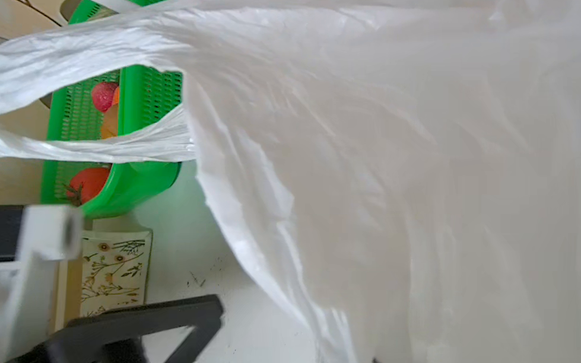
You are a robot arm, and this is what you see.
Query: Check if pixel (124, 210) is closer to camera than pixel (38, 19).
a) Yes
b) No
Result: a
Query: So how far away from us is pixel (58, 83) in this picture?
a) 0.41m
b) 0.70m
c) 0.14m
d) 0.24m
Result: d
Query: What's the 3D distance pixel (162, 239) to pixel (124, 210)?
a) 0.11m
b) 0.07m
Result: a
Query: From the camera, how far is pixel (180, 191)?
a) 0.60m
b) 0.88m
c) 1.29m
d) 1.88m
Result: a
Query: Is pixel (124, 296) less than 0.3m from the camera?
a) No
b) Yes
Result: a
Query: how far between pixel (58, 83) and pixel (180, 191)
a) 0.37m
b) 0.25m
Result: a
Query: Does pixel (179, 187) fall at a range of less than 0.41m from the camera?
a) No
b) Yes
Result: a
